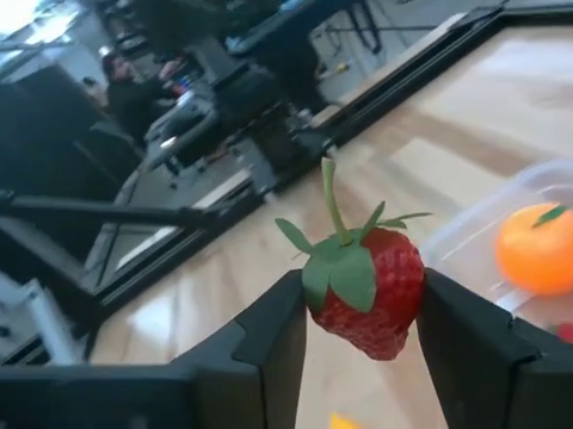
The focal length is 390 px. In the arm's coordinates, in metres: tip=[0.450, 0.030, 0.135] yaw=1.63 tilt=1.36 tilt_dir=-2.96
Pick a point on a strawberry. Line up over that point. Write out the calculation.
Strawberry: at (369, 290)
Going straight down, the gripper lands at: (361, 282)
Error right in the image ≈ 0.006 m
Error up in the image ≈ -0.017 m
Image right, in the arm's axes = (cos(yaw), sin(yaw)) = (cos(1.63), sin(1.63)) = (-0.059, 0.998)
Image up, in the arm's axes = (-sin(yaw), cos(yaw)) = (-0.998, -0.059)
Move = error right * image right + error up * image up = 0.006 * (-0.059, 0.998) + (-0.017) * (-0.998, -0.059) = (0.017, 0.007) m
Target = tip + move = (0.450, 0.030) + (0.017, 0.007) = (0.467, 0.037) m
Length of the move = sqrt(0.017^2 + 0.007^2) = 0.018 m
Lined up before moving (within 0.02 m)? 0.018 < 0.02, so yes
